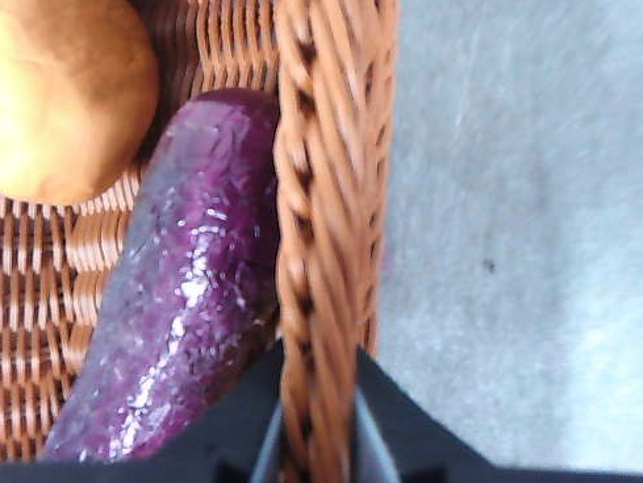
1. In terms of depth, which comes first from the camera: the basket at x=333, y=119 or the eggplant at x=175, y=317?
basket
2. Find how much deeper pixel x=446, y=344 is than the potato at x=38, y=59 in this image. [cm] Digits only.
3.7
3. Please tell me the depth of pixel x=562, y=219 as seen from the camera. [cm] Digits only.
18.2
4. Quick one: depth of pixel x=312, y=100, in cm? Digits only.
9.8
